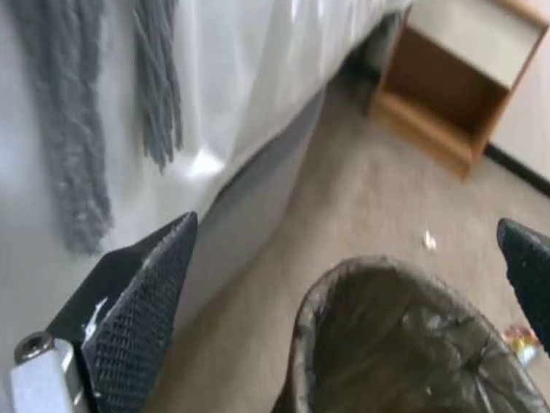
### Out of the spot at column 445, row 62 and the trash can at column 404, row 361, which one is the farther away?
the spot at column 445, row 62

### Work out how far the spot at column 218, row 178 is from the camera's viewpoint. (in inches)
8.9 inches

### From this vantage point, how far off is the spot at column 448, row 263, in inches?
33.4 inches

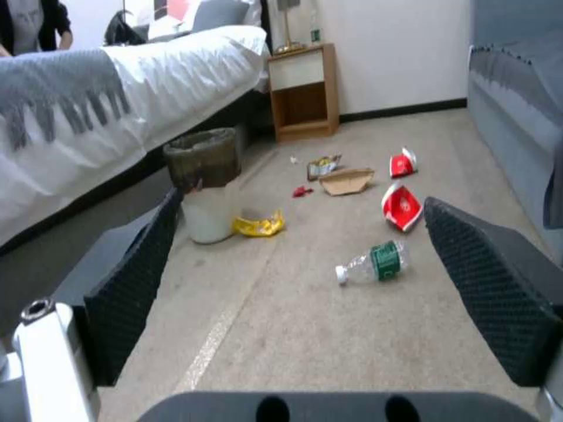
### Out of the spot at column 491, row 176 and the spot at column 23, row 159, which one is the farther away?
the spot at column 491, row 176

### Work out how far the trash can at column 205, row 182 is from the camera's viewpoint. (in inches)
35.5 inches

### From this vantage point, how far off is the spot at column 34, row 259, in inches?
31.9 inches

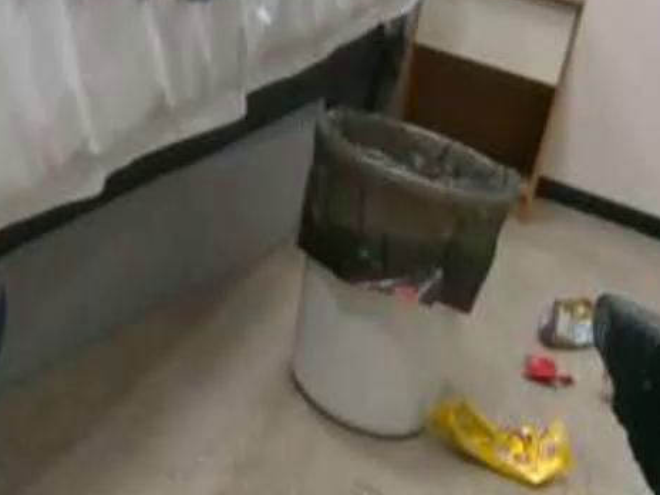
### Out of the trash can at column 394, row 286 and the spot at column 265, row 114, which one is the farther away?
the spot at column 265, row 114

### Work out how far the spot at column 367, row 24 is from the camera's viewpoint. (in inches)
57.6 inches

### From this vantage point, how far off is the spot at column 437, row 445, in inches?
35.3 inches

